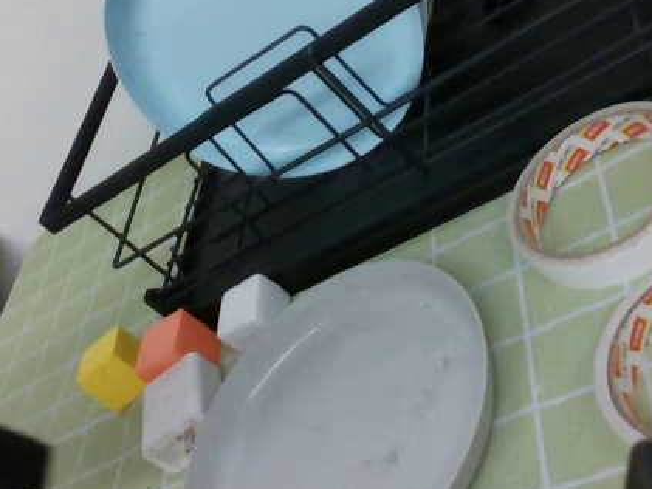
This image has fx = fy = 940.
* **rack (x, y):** (631, 3)
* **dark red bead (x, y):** no dark red bead in view
